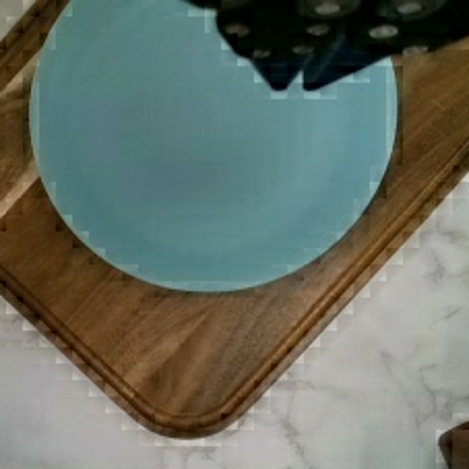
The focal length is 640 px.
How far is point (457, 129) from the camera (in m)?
0.447
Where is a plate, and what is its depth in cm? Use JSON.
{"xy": [209, 172], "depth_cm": 45.6}
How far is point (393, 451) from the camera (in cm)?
45.0
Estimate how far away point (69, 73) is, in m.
0.462
